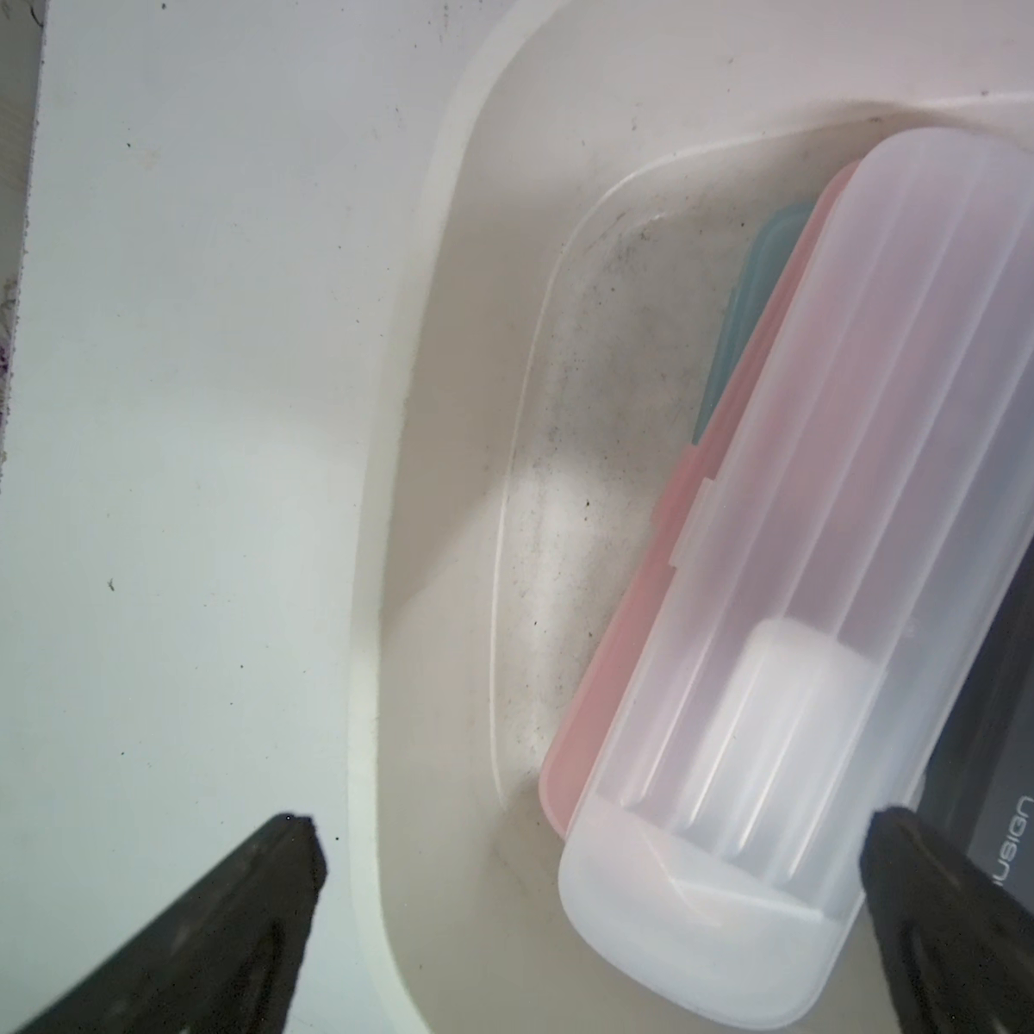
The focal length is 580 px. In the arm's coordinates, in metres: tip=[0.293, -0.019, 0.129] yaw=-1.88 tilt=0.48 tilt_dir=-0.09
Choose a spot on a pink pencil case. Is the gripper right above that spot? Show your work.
Pink pencil case: pixel (571, 756)
Going straight down, the gripper lands at: (621, 713)
Offset right in the picture: about -0.015 m
Offset up in the picture: about -0.016 m
Picture right, in the arm's axes = (cos(yaw), sin(yaw)) = (cos(-1.88), sin(-1.88)) = (-0.304, -0.953)
Picture up, in the arm's axes = (-sin(yaw), cos(yaw)) = (0.953, -0.304)
Move = offset right * picture right + offset up * picture up = -0.015 * (-0.304, -0.953) + (-0.016) * (0.953, -0.304) = (-0.011, 0.019) m
New position = tip + move = (0.293, -0.019) + (-0.011, 0.019) = (0.282, 0.000) m
Length of the move = sqrt((-0.011)^2 + 0.019^2) = 0.022 m
Lined up (within 0.02 m)? 0.022 >= 0.02, so no
